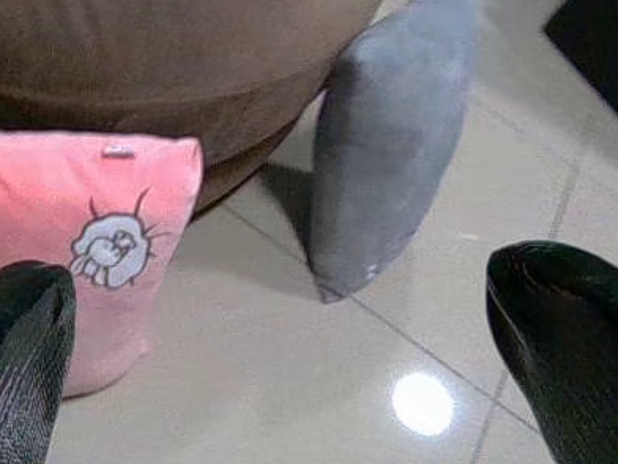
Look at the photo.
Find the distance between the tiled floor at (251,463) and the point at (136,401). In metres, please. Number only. 0.155
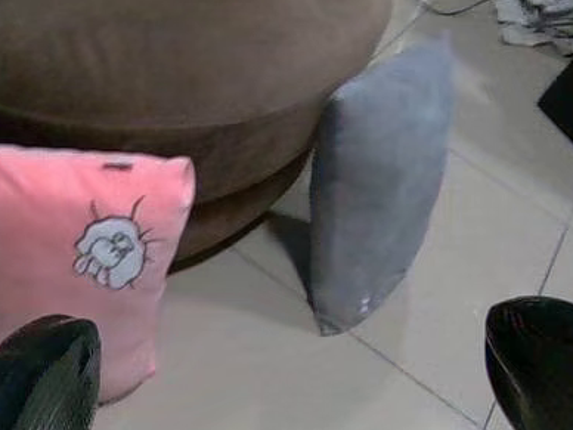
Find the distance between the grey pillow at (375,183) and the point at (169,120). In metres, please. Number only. 0.287
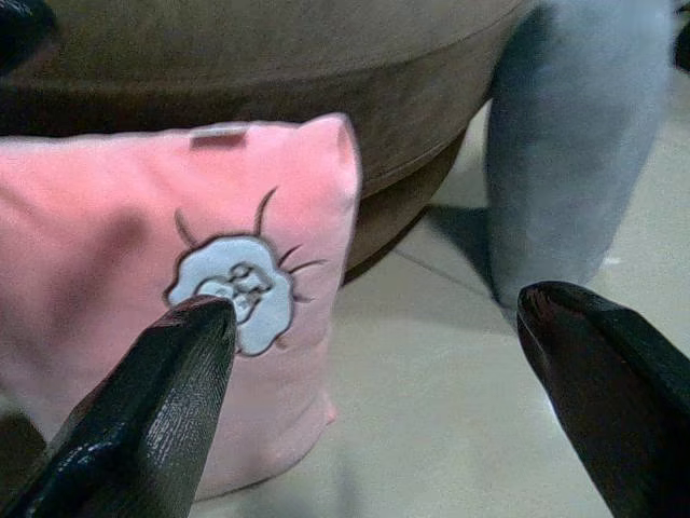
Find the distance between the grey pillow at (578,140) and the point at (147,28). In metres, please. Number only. 0.369
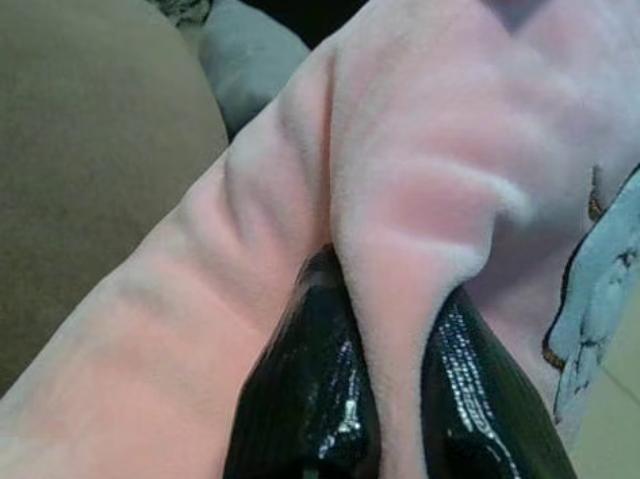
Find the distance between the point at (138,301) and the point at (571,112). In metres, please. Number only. 0.095
